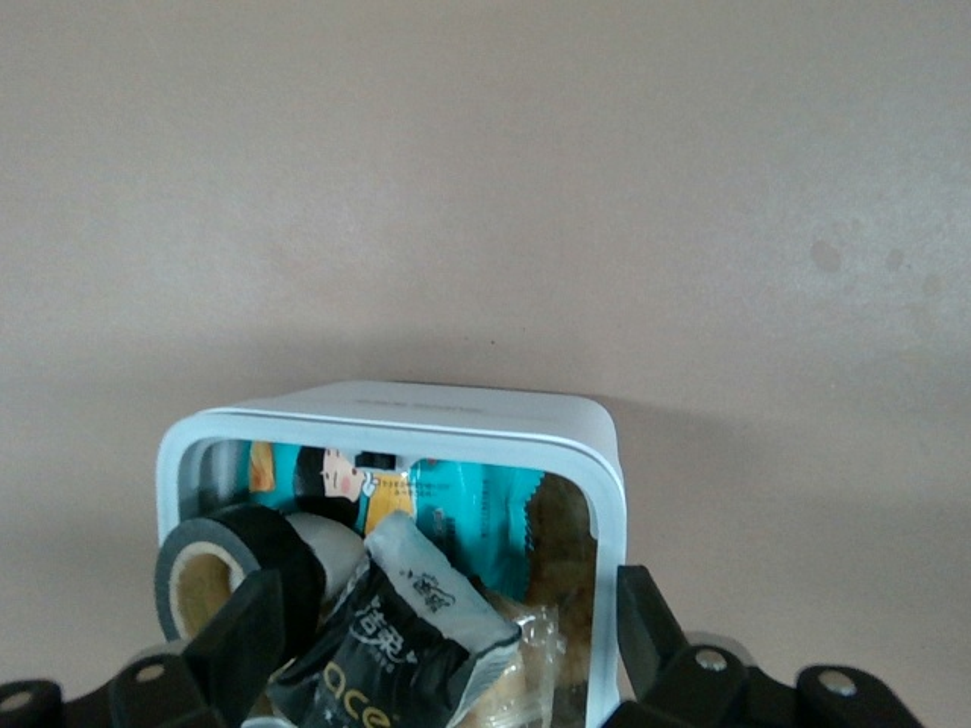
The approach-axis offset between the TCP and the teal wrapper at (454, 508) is 1 in.
